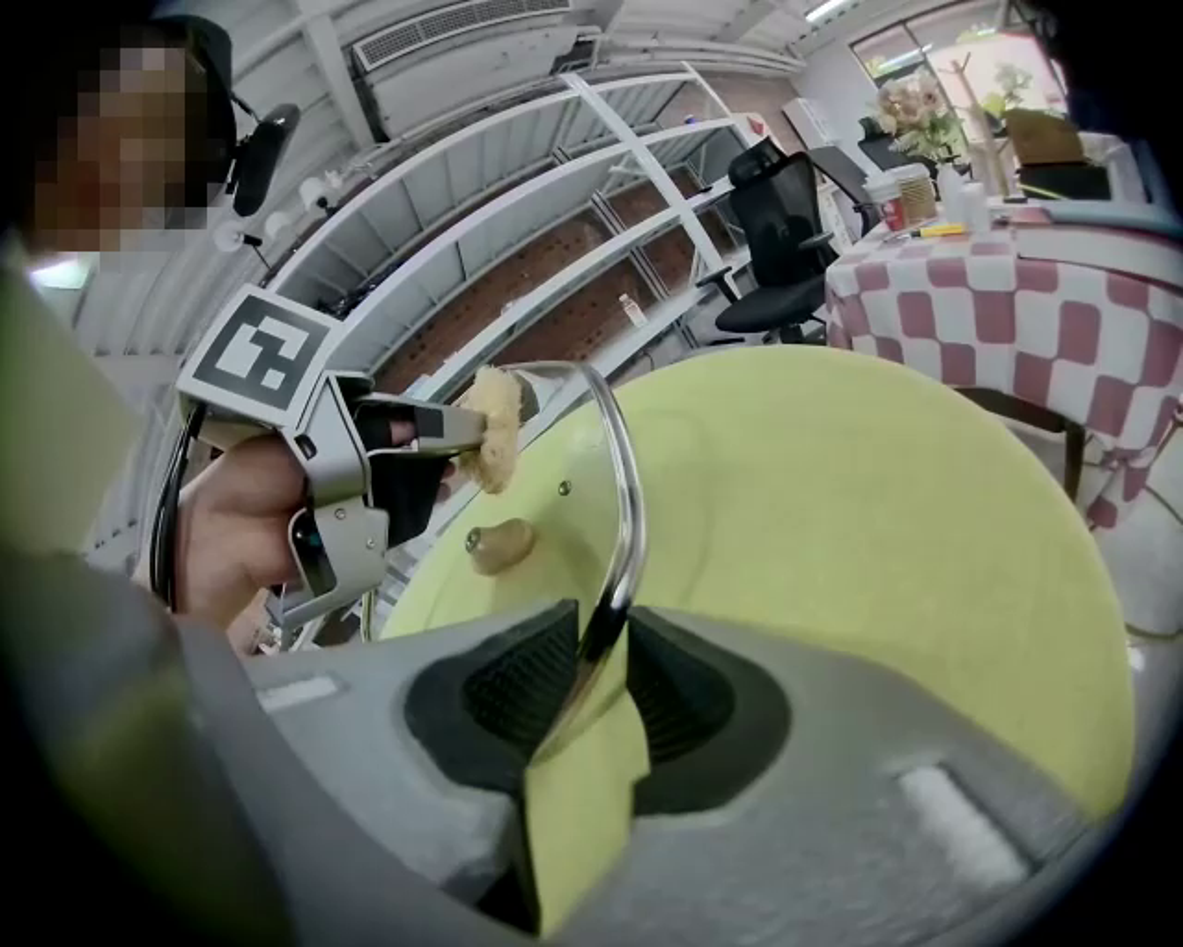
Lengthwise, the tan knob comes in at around 56 mm.
